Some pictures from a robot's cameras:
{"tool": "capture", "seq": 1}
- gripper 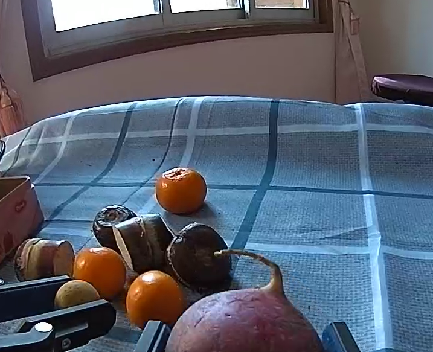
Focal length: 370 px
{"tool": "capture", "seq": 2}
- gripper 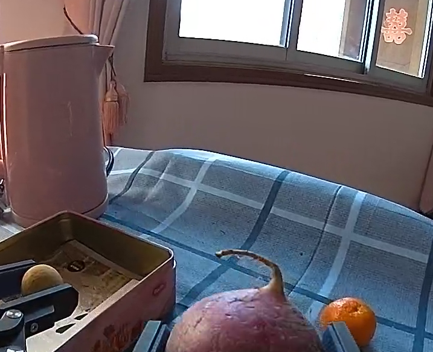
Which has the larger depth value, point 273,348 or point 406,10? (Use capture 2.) point 406,10
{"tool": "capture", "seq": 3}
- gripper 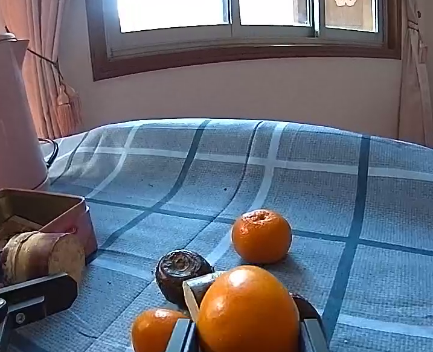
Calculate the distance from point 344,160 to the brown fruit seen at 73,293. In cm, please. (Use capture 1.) approximately 32.3 cm
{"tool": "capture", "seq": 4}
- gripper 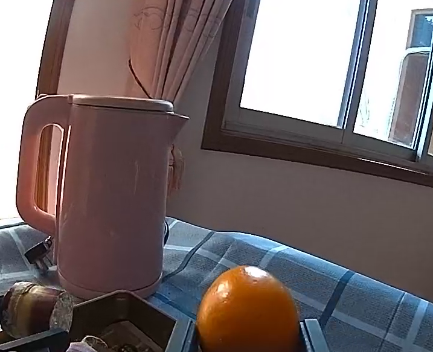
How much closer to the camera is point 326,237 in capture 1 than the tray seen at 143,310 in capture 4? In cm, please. 5.8 cm
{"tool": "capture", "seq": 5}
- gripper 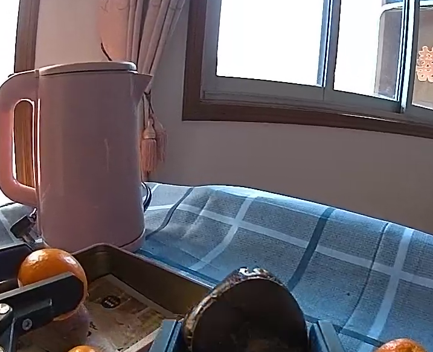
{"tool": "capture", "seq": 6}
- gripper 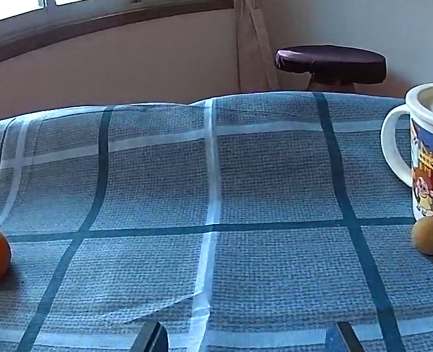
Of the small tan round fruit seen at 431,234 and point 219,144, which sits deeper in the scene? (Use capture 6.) point 219,144
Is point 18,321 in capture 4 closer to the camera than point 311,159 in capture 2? yep
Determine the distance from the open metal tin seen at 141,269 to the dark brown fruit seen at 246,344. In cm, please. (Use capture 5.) approximately 24.3 cm
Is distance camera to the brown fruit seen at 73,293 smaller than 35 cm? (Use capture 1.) yep
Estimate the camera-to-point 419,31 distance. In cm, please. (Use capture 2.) approximately 192.2 cm
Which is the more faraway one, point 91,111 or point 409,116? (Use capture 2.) point 409,116
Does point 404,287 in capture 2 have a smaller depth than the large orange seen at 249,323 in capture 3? nope
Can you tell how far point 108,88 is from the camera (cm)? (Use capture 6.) approximately 158.5 cm
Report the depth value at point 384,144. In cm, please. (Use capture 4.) approximately 159.7 cm
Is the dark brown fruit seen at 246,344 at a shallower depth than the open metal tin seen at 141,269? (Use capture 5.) yep
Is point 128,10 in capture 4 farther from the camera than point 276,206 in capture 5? yep
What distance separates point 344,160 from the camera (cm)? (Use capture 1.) approximately 39.8 cm
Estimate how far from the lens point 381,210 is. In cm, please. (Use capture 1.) approximately 30.5 cm
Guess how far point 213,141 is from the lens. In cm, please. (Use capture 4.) approximately 123.8 cm
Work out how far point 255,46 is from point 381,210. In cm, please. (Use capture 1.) approximately 168.7 cm
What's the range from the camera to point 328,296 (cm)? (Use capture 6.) approximately 19.7 cm
